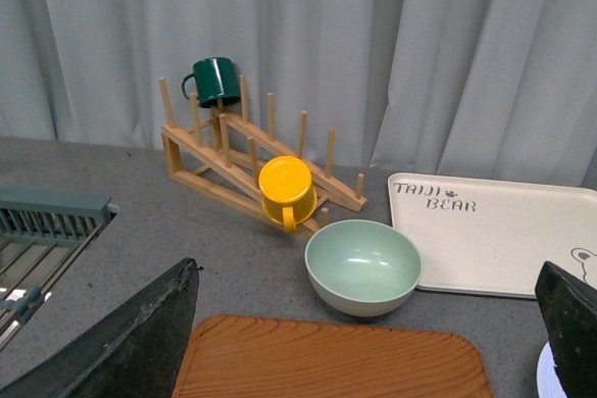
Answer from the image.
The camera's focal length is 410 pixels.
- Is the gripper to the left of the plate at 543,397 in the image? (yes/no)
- yes
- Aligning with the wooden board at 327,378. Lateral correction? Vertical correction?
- 0.9 centimeters to the left, 27.5 centimeters down
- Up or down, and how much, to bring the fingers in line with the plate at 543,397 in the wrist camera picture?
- 27.1 centimeters down
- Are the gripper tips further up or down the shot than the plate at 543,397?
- up
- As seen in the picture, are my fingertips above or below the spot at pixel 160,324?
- above
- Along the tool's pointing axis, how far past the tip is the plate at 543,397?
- 14.7 centimeters
